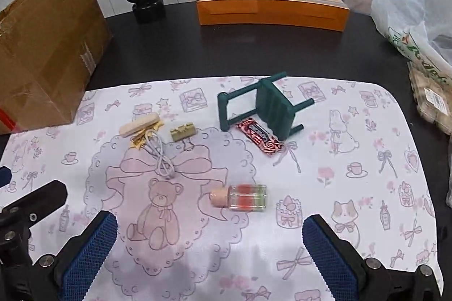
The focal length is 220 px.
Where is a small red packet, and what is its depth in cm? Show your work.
Pixel: (265, 141)
Endpoints: (243, 119), (276, 151)
Apparent span = sqrt((276 - 243)^2 + (151 - 119)^2) = 46 px
Real span ≈ 6.1 cm
Distance = focal length * real span / apparent span = 220 * 6.1 / 46 = 29.2 cm
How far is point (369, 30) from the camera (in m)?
0.406
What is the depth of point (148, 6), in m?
0.436
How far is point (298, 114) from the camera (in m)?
0.297
